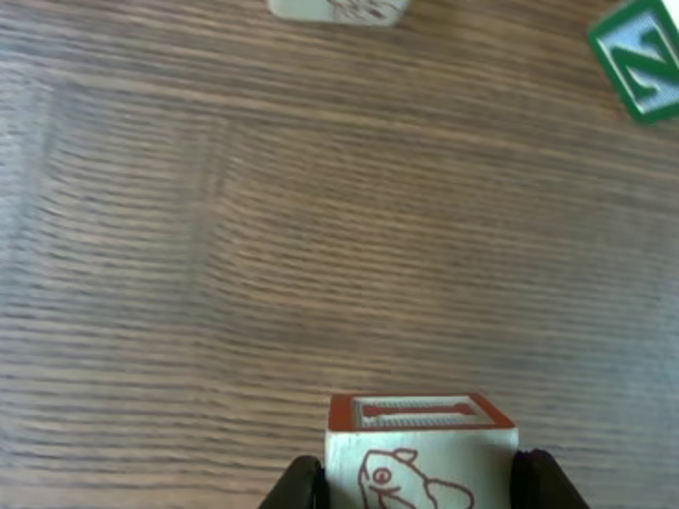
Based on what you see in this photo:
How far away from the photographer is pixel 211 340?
0.145 metres

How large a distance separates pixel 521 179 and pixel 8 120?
0.391ft

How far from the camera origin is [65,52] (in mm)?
141

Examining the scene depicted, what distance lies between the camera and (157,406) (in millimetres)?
144

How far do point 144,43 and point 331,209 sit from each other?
55 mm

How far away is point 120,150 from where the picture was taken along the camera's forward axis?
143 millimetres

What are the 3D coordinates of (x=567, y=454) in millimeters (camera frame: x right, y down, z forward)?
(63, 56, 157)

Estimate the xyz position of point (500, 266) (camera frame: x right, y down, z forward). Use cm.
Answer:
(4.3, 0.3, 15.4)

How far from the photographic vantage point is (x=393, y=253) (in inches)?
5.89

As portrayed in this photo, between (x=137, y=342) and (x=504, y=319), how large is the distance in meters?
0.090

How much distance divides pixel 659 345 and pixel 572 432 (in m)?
0.036

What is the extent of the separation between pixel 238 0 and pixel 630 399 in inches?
5.73

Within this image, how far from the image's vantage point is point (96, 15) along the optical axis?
0.465 ft

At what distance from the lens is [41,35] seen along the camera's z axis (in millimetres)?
140

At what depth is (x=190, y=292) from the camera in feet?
0.473

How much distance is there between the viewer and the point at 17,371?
0.459ft

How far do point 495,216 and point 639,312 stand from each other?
5.2 centimetres

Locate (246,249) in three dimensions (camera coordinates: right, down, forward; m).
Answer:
(-0.021, -0.001, 0.145)
